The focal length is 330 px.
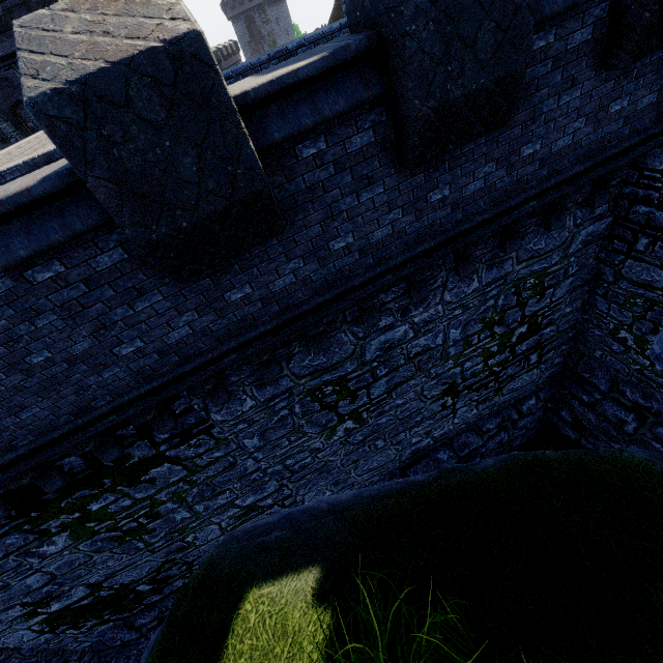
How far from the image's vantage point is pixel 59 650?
947cm

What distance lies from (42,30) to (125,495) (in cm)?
707

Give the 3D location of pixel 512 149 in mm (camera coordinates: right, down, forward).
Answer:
(2482, -2496, 4551)

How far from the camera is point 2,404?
13.2 ft

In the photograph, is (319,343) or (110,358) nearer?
(110,358)

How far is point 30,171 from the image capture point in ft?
19.3

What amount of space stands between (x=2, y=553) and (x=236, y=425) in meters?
4.91

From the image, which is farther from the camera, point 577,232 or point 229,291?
point 577,232

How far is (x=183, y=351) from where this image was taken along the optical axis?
4516mm

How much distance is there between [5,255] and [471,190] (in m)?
5.45

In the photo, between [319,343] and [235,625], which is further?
[319,343]

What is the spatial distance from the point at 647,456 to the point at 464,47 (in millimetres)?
4222

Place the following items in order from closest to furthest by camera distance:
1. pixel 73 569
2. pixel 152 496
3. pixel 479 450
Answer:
pixel 152 496
pixel 73 569
pixel 479 450

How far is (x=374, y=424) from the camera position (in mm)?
8375

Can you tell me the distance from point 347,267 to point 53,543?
791 cm

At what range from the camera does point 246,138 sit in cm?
288

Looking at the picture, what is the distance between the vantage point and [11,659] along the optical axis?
8.66 metres

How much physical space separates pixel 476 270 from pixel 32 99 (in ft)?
20.1

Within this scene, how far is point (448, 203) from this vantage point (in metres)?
4.68

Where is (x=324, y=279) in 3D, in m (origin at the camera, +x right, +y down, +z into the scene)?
(-0.09, -0.74, 4.66)

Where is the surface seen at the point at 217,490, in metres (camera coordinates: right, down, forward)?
(-2.61, 3.63, 7.56)

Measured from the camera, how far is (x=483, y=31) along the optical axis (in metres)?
3.07

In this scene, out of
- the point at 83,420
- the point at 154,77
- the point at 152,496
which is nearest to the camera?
the point at 154,77
